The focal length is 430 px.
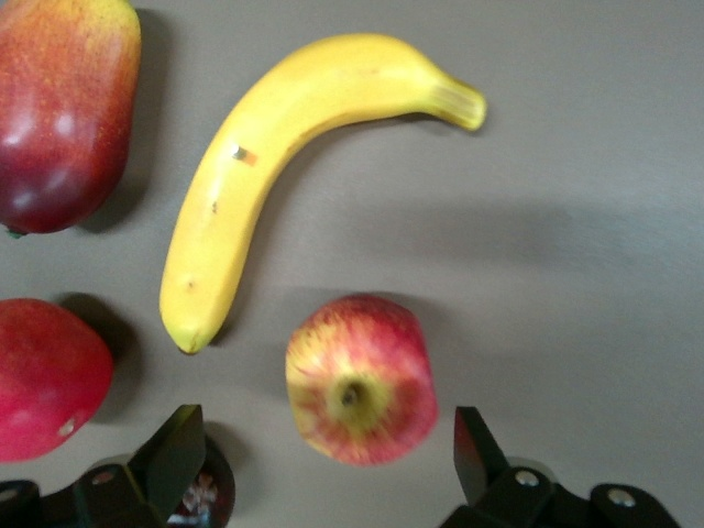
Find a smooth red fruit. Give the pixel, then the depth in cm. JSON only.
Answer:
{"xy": [44, 380], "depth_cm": 19.1}

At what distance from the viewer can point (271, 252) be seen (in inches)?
9.08

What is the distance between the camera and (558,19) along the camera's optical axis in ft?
0.663

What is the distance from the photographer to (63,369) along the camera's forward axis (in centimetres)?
19.8

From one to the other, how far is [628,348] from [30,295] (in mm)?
333

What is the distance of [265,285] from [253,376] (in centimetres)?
5.3

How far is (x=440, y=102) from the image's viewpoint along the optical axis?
0.623ft

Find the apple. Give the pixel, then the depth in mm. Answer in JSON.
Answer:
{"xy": [362, 380], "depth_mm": 170}

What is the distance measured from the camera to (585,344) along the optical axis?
0.724 feet

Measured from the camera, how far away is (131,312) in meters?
0.243

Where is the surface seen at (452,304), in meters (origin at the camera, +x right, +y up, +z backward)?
(0.051, -0.019, -0.225)

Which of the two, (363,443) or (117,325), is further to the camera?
(117,325)

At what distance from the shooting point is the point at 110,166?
203 millimetres

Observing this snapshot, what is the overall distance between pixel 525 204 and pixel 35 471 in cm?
32.9

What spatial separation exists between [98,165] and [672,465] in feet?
1.073

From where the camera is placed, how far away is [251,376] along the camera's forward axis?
0.241 metres

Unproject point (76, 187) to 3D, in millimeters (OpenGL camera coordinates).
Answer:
(-128, 37, -193)

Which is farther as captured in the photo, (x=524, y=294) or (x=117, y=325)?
(x=117, y=325)

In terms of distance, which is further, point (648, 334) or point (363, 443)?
point (648, 334)
